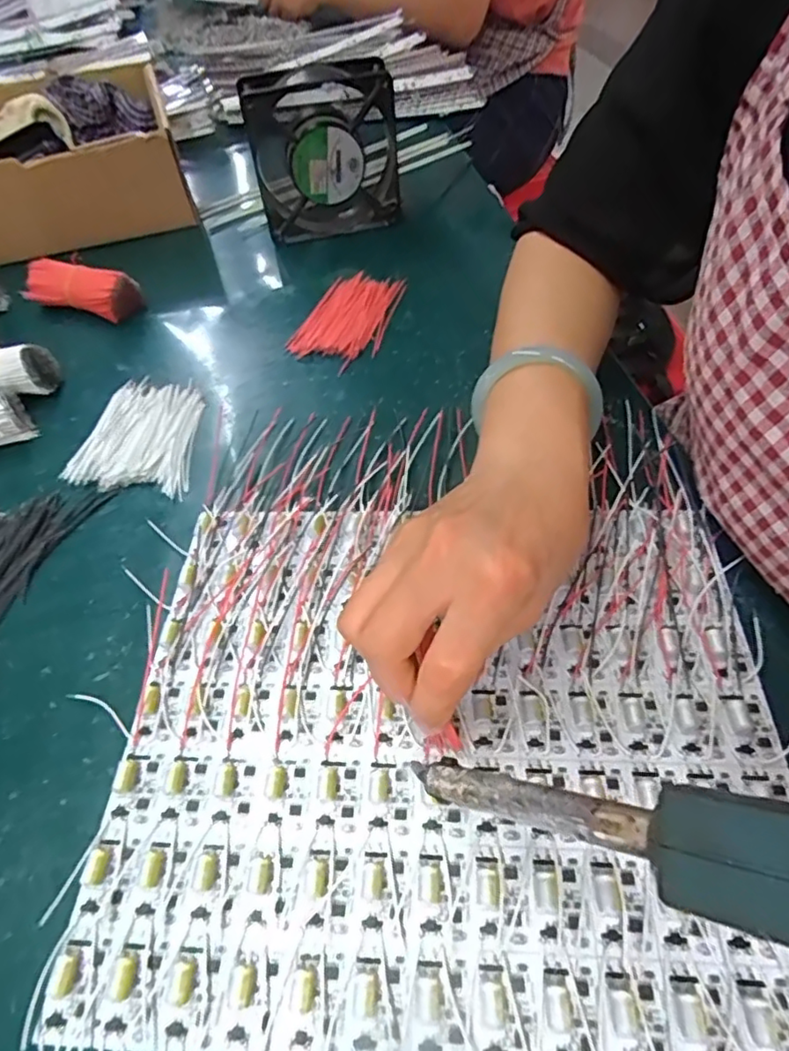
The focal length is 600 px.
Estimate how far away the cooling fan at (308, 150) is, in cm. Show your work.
Edges: (316, 63), (347, 235)
Real size: about 14.6 cm
Apparent size = sqrt((347 - 316)^2 + (235 - 63)^2) = 175 px
Distance = focal length * real size / apparent size = 600 * 14.6 / 175 = 50.1 cm
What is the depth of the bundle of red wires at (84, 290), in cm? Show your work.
Edges: (26, 274), (144, 304)
Real size: about 9.8 cm
Apparent size = sqrt((144 - 26)^2 + (304 - 274)^2) = 122 px
Distance = focal length * real size / apparent size = 600 * 9.8 / 122 = 48.2 cm
